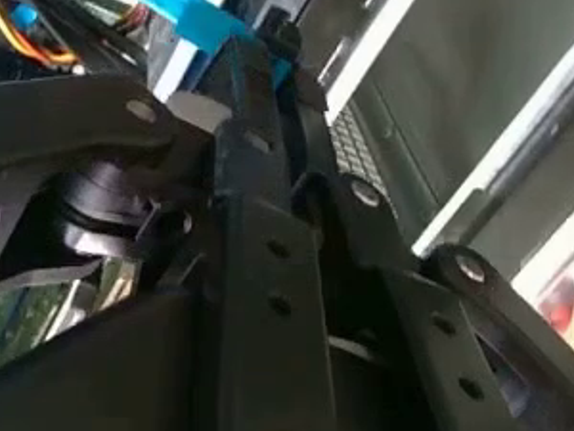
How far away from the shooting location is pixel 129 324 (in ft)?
0.26

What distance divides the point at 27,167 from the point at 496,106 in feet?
0.58

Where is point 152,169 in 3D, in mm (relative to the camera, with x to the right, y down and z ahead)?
(-19, -7, 108)

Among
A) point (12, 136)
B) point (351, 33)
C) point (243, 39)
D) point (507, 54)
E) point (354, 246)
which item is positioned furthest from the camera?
point (507, 54)

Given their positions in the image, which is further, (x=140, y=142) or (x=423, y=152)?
(x=423, y=152)

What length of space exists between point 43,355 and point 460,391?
1.74 inches

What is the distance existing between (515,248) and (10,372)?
0.16 meters

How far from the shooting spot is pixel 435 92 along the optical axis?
27.1 centimetres

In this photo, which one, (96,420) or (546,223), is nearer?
(96,420)

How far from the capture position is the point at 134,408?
0.234ft

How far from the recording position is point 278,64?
154 millimetres

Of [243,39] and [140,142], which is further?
[243,39]

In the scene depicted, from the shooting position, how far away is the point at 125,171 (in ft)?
0.34

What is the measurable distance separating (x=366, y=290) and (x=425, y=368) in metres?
0.02

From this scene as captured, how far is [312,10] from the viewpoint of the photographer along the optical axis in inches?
7.04

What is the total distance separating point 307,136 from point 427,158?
0.14m

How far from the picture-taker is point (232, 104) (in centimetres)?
12.8

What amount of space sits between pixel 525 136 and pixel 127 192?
118 millimetres

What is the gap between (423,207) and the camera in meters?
0.26

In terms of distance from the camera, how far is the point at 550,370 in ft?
0.36

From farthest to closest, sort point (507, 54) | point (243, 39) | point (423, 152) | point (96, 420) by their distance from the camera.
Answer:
point (423, 152), point (507, 54), point (243, 39), point (96, 420)

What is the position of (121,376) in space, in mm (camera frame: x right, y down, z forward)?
(-16, 15, 73)

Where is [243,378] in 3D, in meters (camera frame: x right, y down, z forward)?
(-0.004, 0.015, 0.072)
